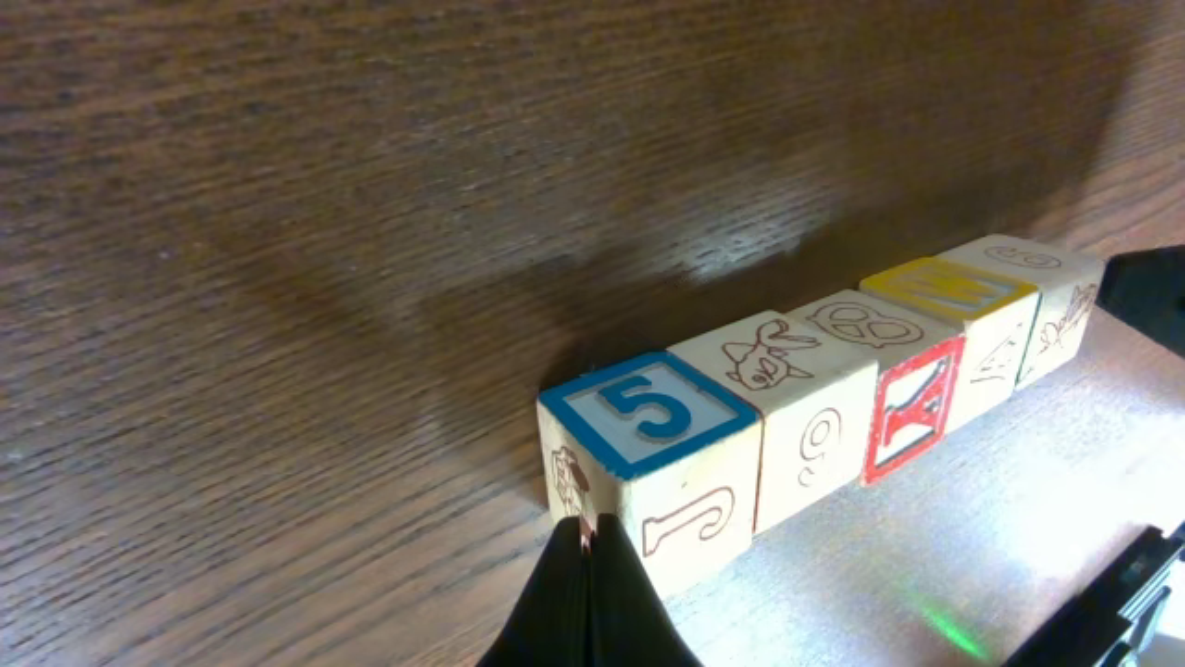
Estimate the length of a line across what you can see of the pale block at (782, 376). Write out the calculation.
Physical size ≈ 3.9 cm
Endpoints: (754, 315), (834, 488)
Size in pixels = √((834 - 754)² + (488 - 315)²) = 191 px
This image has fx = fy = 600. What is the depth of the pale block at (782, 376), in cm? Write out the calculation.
Depth = focal length × physical size / size in pixels = 600 × 3.9 / 191 = 12.3 cm
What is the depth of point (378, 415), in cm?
9.9
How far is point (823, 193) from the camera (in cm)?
13.5
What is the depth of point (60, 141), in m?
0.068
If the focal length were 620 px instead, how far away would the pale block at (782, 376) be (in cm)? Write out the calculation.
Depth = focal length × physical size / size in pixels = 620 × 3.9 / 191 = 12.7 cm
